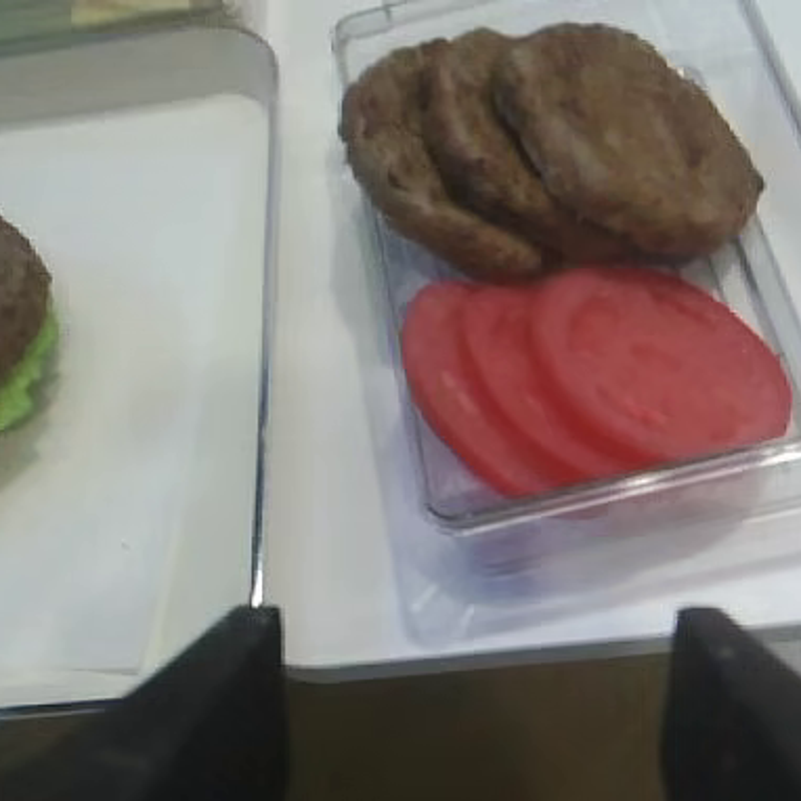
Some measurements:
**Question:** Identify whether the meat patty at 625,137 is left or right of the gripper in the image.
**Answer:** Right

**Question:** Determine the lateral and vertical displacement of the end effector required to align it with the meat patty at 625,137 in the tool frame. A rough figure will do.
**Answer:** 5 cm to the right, then 5 cm up

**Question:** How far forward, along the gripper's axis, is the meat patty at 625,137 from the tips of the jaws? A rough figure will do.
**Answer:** 22 cm

